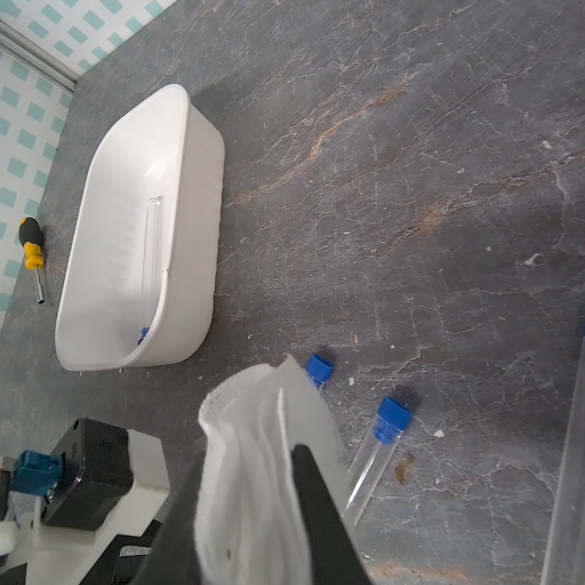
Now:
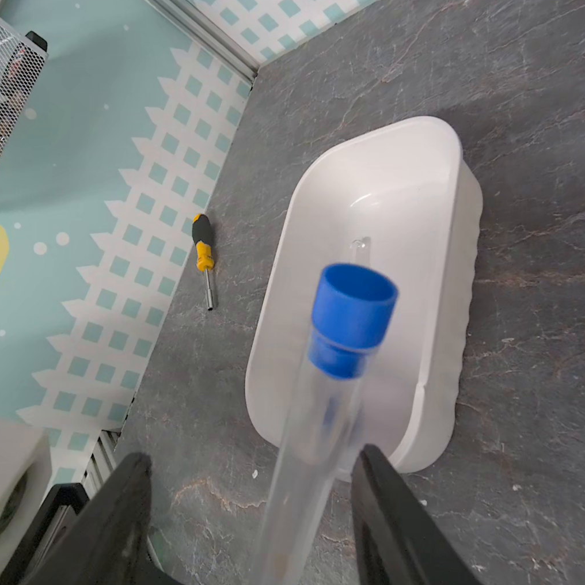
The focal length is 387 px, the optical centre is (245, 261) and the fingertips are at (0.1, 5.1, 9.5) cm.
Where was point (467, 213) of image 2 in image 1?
[204, 151]
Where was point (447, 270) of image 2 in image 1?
[185, 189]
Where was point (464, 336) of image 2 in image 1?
[217, 246]
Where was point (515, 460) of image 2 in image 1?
[248, 318]
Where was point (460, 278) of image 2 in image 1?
[203, 200]
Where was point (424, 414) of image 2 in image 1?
[170, 292]
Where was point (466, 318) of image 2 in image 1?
[216, 232]
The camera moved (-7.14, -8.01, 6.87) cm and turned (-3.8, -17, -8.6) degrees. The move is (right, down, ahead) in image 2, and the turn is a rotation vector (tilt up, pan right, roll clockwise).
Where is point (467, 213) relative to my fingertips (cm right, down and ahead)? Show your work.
Same point in image 1: (204, 151)
Lens distortion: small
Without the rotation = (204, 151) rotated by (3.8, 17, 8.6) degrees = (340, 124)
Disparity in x = 340 - 467 = -127 px
Pixels from centre = 340 - 245 = 95 px
Depth = (focal length * move right - pixels from centre * move ahead) / disparity = (387 * (-7.14) - 95 * 6.87) / (-127) = (-2763.18 - 652.65) / (-127) = -3415.83 / (-127) = 26.9 cm
Right of the camera ≈ 15.4 cm
Down from the camera ≈ -3.1 cm
Offset = (right, down, depth) - fingertips = (15.4, -3.1, 26.9) - (0.1, 5.1, 9.5) = (15.3, -8.2, 17.4) cm
If I closed now, would that point be between the fingertips? no
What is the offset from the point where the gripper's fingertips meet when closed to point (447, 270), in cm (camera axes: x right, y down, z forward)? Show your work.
Same point in image 1: (185, 189)
Lens distortion: small
Without the rotation = (185, 189) rotated by (3.8, 17, 8.6) degrees = (314, 162)
Disparity in x = 314 - 447 = -133 px
Pixels from centre = 314 - 245 = 69 px
Depth = (focal length * move right - pixels from centre * move ahead) / disparity = (387 * (-7.14) - 69 * 6.87) / (-133) = (-2763.18 - 474.03) / (-133) = -3237.21 / (-133) = 24.3 cm
Right of the camera = (x - centre x) * depth / focal length = (447 - 245) * 24.3 / 387 = 12.7 cm
Down from the camera = (y - centre y) * depth / focal length = (270 - 261) * 24.3 / 387 = 0.6 cm
Offset = (right, down, depth) - fingertips = (12.7, 0.6, 24.3) - (0.1, 5.1, 9.5) = (12.6, -4.5, 14.8) cm
If I closed now, would that point be between the fingertips? no
